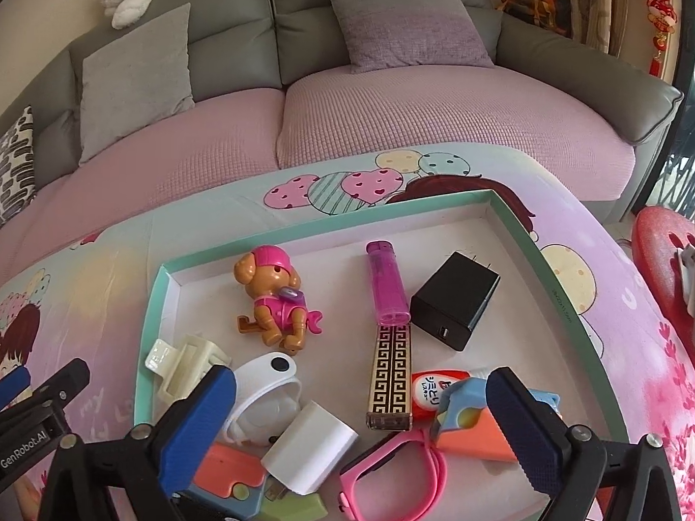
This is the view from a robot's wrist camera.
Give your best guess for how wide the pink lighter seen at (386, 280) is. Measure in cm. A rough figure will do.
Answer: Around 2 cm across.
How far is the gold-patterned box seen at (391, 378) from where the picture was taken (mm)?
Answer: Looks like 142 mm.
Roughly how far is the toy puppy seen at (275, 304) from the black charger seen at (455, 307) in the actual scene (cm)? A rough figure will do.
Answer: Somewhere around 11 cm.
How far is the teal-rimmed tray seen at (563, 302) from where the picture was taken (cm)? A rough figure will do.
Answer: 17 cm or so.
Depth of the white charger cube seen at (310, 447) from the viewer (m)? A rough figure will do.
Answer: The depth is 0.12 m.
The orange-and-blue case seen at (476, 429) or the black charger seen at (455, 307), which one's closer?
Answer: That's the orange-and-blue case.
